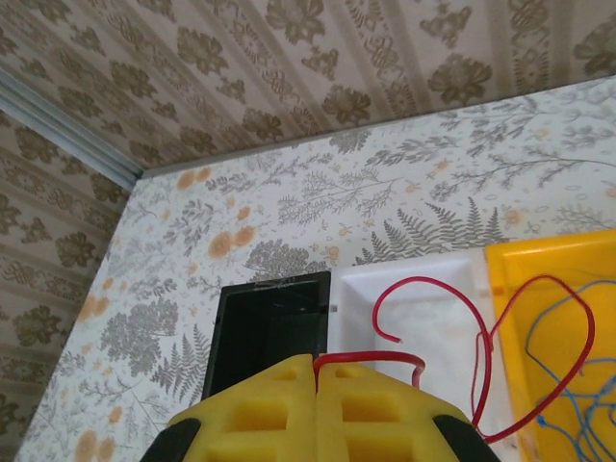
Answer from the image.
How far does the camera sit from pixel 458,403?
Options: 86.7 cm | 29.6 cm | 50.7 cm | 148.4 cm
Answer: 29.6 cm
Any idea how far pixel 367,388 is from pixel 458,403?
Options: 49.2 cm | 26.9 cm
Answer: 26.9 cm
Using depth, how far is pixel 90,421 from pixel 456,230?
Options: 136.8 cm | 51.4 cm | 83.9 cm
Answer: 51.4 cm
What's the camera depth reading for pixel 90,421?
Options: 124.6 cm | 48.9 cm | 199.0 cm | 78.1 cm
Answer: 48.9 cm
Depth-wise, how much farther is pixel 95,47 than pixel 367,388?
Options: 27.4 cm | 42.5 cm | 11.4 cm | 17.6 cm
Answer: 42.5 cm
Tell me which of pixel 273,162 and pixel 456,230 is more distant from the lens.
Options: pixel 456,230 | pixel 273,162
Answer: pixel 273,162
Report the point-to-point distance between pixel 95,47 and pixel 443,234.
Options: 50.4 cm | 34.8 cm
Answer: 50.4 cm
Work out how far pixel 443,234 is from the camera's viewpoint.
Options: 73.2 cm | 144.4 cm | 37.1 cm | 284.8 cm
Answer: 37.1 cm
